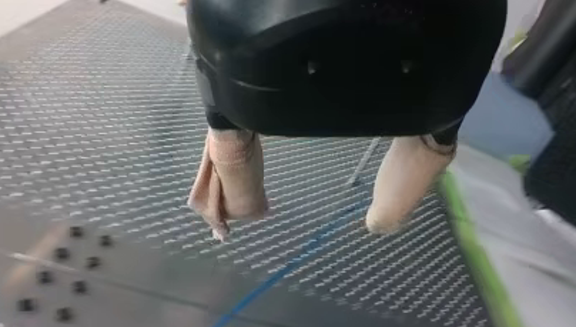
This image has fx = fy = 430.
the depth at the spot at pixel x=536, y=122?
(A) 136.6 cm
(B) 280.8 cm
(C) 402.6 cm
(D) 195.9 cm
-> (A)
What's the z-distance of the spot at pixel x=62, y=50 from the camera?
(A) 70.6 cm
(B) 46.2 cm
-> (A)
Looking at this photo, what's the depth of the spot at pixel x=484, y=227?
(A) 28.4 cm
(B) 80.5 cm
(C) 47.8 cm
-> (B)
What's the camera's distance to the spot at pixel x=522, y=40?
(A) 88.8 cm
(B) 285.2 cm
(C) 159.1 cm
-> (C)
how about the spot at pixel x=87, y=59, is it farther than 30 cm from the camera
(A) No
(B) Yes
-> (B)
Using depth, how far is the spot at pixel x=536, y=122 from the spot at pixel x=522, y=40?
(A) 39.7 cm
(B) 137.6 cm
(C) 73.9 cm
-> (A)
